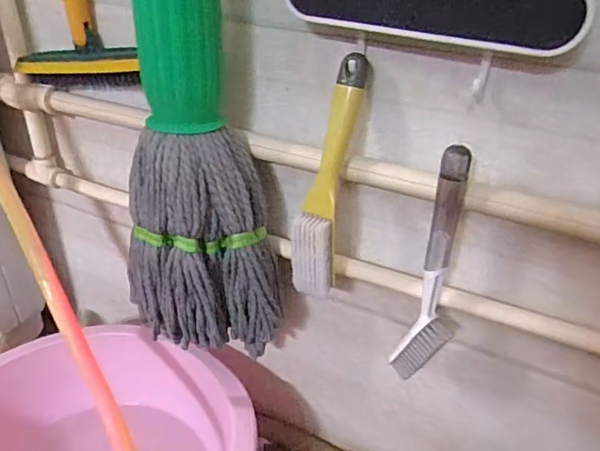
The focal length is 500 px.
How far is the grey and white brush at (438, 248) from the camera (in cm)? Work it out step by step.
Edge pixels: (469, 148), (409, 378)
Physical span parallel to the image plane ≈ 21.2 cm
Apparent span = √((469 - 409)² + (378 - 148)²) = 238 px
Distance from the camera = focal length · physical span / apparent span = 500 · 21.2 / 238 = 44.5 cm
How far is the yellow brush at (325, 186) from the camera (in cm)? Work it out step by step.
Edge pixels: (348, 54), (305, 294)
Physical span parallel to the image plane ≈ 22.6 cm
Apparent span = √((348 - 305)² + (294 - 54)²) = 244 px
Distance from the camera = focal length · physical span / apparent span = 500 · 22.6 / 244 = 46.3 cm
